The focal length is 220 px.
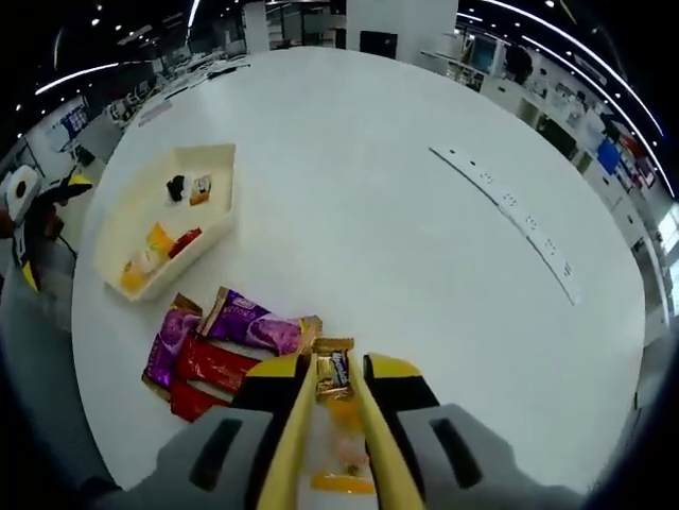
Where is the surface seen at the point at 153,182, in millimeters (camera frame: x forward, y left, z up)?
(221, 255, 104)

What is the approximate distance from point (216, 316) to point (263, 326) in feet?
0.142

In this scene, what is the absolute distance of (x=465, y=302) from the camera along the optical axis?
0.520 ft

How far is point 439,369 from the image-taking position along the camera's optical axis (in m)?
0.133

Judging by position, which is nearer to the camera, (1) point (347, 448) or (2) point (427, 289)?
(1) point (347, 448)

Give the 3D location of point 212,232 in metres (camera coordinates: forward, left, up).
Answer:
(0.159, 0.099, 0.020)

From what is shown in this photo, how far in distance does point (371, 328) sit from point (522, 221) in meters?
0.236

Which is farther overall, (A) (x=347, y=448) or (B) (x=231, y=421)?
(A) (x=347, y=448)

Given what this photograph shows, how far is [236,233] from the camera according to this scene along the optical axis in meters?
0.192

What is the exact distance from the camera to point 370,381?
7.4 centimetres

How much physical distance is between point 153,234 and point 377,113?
0.373 metres

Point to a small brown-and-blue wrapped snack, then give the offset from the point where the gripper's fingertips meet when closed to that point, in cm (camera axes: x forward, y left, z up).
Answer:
(335, 370), offset (-1.2, 1.2, -0.9)

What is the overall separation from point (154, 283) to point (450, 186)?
31.0 centimetres

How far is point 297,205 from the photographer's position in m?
0.208

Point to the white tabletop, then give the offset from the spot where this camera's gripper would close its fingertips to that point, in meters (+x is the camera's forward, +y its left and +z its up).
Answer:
(403, 213), offset (0.077, -0.053, 0.097)

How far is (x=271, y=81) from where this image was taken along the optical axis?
465mm

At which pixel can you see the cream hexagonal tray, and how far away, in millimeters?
[219, 175], 224 millimeters

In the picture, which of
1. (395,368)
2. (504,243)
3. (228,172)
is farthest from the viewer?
(228,172)

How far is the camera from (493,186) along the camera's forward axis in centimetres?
23.5

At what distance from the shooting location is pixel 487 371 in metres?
0.128
